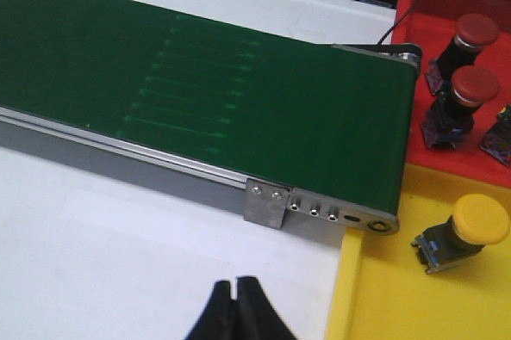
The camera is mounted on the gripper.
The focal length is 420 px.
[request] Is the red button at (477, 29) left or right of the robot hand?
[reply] Right.
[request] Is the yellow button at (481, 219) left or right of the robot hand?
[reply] Right.
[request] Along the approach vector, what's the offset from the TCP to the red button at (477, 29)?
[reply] 12.4 inches.
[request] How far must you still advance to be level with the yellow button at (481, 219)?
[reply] 6.8 inches.
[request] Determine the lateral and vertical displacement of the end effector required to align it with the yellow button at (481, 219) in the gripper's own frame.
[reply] 6.5 inches right and 1.8 inches down.
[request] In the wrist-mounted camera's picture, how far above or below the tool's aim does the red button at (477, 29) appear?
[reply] 3.0 inches up.
